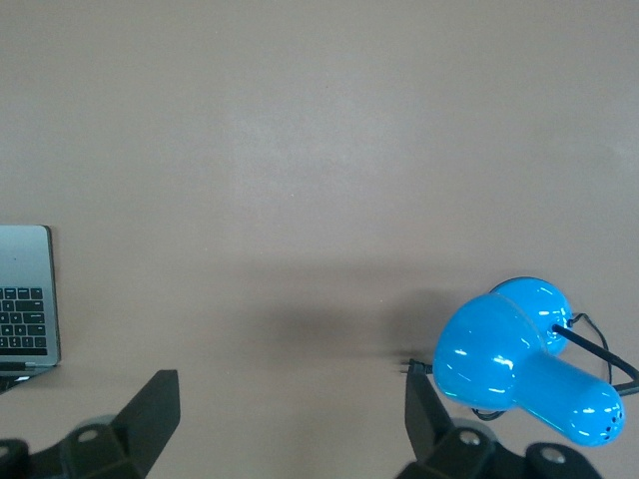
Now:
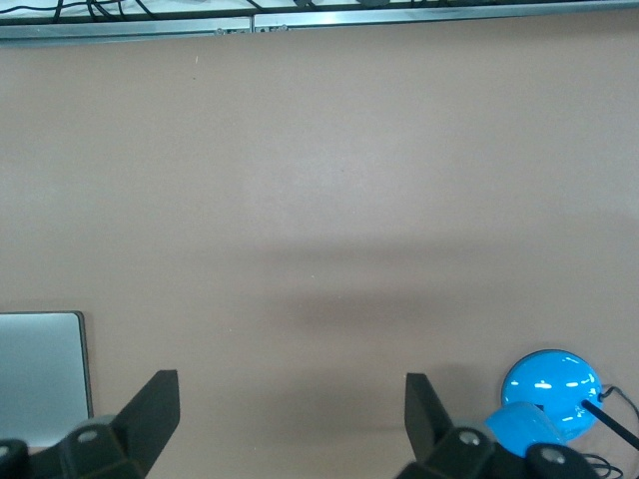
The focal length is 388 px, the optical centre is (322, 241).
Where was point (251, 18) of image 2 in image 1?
out of view
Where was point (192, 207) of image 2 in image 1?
[170, 118]
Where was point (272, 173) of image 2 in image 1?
[254, 86]
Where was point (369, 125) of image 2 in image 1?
[356, 40]
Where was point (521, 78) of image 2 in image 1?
[510, 0]
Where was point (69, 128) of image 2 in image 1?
[37, 26]
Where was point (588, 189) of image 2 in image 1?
[569, 117]
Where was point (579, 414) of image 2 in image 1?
[550, 336]
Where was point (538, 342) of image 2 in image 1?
[514, 270]
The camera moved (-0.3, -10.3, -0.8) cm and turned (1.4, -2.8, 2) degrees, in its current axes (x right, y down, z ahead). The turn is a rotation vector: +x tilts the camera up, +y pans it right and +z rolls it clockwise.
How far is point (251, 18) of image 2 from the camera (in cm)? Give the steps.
Match in image 1: out of view, so can't triangulate
Estimated depth ≈ 53.3 cm
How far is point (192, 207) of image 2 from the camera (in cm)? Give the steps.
Match in image 1: (170, 118)
Lens distortion: small
Corrected for the turn = (170, 118) rotated by (-1.4, 2.8, -2) degrees = (189, 135)
Shift in y = 135 − 207 = -72 px
Pixels from centre = 135 − 241 = -106 px
Depth = (focal length × move down − pixels from centre × move ahead) ÷ shift = (388 × (-10.3) − (-106) × (-0.8)) ÷ (-72) = (-3996.4 − 84.8) ÷ (-72) = -4081.2 ÷ (-72) = 56.7 cm
